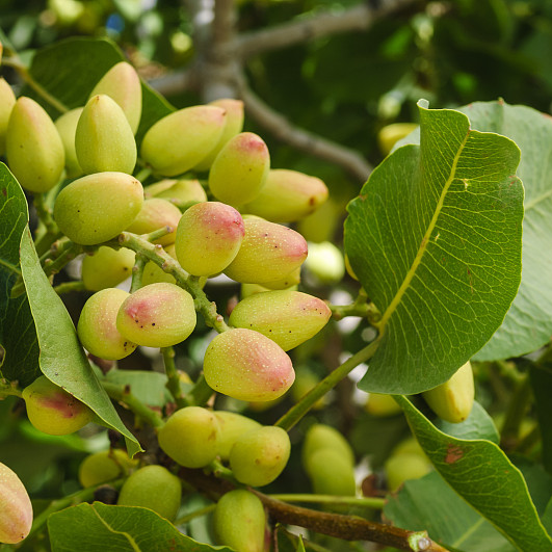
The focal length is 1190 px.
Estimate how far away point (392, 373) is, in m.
0.302
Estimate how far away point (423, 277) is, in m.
0.298
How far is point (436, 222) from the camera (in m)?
0.291
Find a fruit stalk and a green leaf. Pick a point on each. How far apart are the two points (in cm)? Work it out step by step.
Fruit stalk: at (176, 272), depth ~ 27.8 cm
Green leaf: at (437, 248), depth ~ 29.3 cm
Difference across the image ~ 6.4 cm
Depth difference = 29.3 - 27.8 = 1.5 cm
Total distance = sqrt(difference across the image**2 + depth difference**2) = sqrt(6.4**2 + 1.5**2) = 6.6 cm
